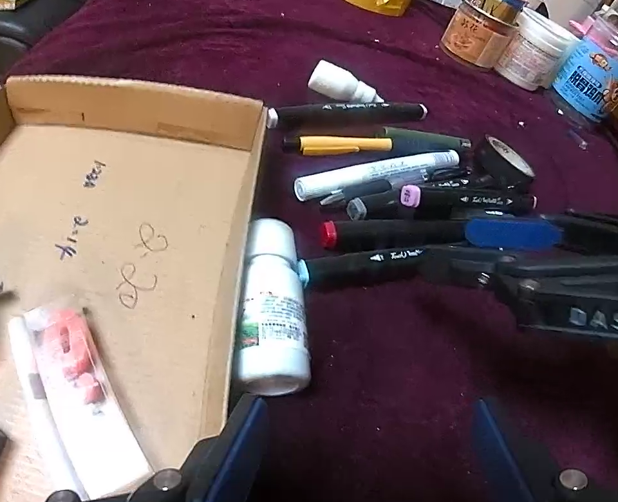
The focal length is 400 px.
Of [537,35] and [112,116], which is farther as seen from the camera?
[537,35]

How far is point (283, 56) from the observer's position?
0.353 meters

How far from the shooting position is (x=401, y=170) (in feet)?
0.892

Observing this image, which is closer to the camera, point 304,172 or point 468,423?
point 468,423

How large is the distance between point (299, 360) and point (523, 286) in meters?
0.092

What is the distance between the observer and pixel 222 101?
232 millimetres

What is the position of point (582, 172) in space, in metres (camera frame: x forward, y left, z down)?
(0.385, -0.319, -0.104)

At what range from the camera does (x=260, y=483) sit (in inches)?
5.88

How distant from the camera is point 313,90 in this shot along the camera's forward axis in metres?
0.316

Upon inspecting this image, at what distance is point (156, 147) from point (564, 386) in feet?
1.026

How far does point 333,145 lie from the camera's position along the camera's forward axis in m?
0.272

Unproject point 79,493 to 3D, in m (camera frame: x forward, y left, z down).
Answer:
(0.120, 0.099, 0.093)

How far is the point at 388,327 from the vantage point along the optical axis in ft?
0.686

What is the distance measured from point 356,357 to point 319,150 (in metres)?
0.146

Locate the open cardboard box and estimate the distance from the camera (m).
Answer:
(130, 119), 0.239 m

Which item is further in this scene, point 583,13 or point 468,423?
point 583,13

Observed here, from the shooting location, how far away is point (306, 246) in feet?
0.750

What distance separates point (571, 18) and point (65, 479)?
2.211m
